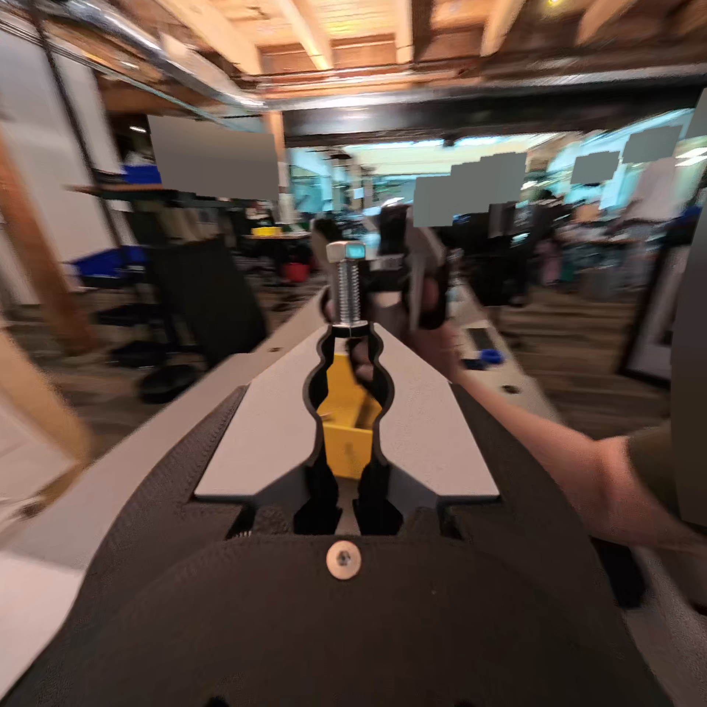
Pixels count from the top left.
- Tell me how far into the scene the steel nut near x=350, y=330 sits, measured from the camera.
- Maybe 13.3 cm.
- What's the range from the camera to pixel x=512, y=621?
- It's roughly 4.3 cm from the lens.
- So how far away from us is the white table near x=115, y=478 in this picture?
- Its depth is about 43.8 cm.
